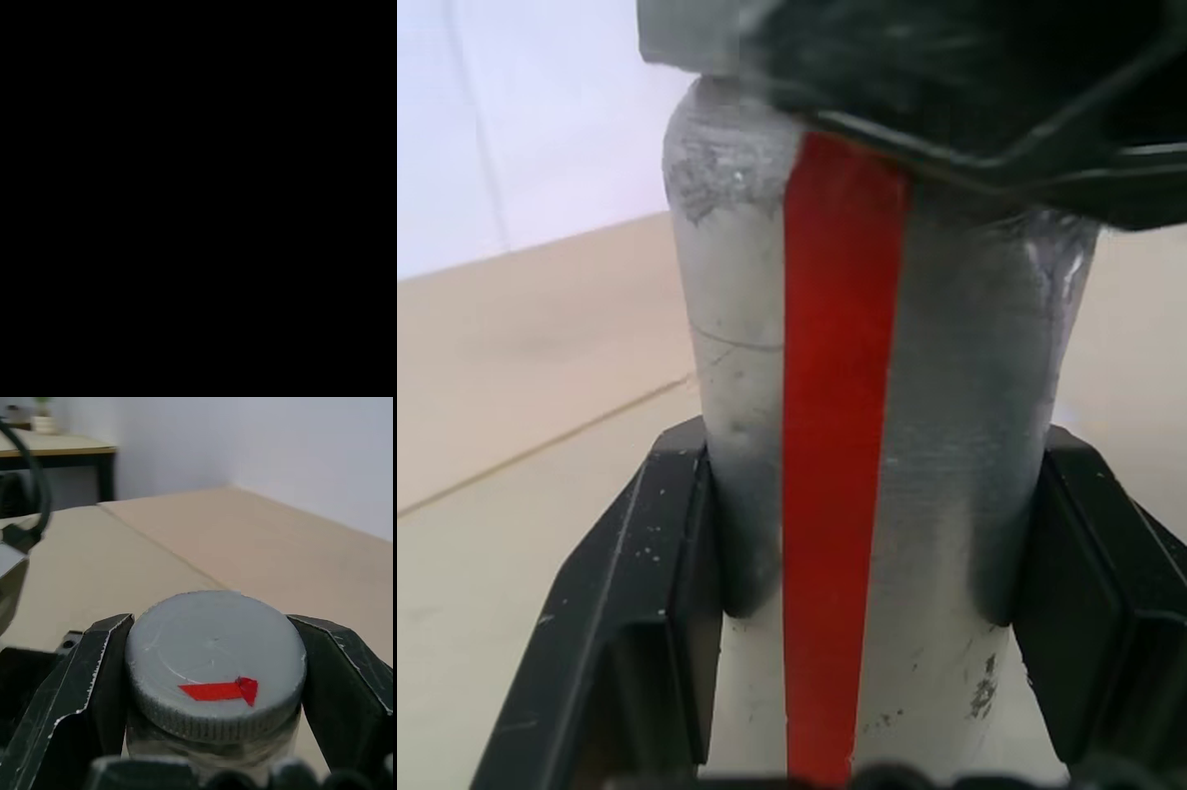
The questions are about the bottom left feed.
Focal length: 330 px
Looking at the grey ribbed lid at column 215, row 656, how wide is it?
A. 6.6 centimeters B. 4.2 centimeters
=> B
